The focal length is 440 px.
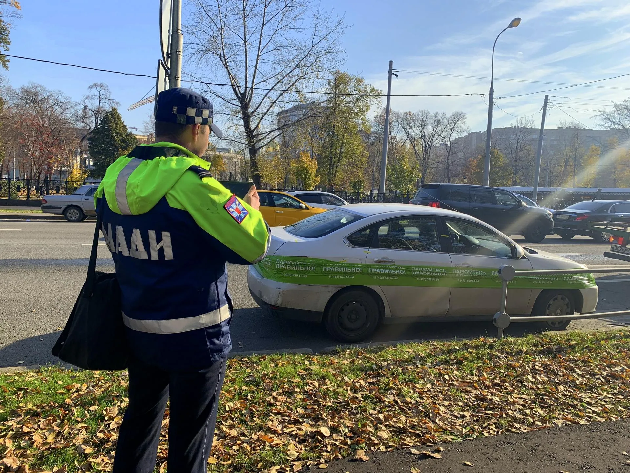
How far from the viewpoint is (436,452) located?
3.04 m

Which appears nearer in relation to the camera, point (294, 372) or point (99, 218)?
point (99, 218)

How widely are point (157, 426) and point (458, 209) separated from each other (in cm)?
1490

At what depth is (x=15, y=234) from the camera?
13109 millimetres

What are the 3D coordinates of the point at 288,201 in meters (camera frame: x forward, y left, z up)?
(15.12, 0.92, 1.20)

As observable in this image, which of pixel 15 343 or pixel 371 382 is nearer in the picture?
pixel 371 382

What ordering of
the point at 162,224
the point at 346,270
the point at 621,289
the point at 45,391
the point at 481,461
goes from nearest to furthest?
the point at 162,224 < the point at 481,461 < the point at 45,391 < the point at 346,270 < the point at 621,289

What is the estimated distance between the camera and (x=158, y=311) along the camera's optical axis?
1.77 m

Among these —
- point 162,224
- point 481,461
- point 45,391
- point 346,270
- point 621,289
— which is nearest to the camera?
point 162,224

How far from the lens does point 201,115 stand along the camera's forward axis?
1.92 m

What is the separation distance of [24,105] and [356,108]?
33571 mm

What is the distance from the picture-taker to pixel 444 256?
5.83 meters

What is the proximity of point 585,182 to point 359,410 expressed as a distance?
85.2 m

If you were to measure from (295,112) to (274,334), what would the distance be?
2359 cm

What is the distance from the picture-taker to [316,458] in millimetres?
2922

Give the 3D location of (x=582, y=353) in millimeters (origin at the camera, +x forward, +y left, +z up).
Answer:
(5152, -3121, -1368)

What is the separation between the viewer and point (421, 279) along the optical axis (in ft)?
18.6

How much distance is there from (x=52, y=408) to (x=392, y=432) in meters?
2.51

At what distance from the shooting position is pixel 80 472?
260cm

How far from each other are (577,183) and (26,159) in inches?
3147

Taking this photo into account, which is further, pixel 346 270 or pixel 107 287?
pixel 346 270

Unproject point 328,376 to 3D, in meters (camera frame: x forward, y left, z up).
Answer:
(4.12, -0.12, -1.30)

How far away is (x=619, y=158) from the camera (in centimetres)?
6381
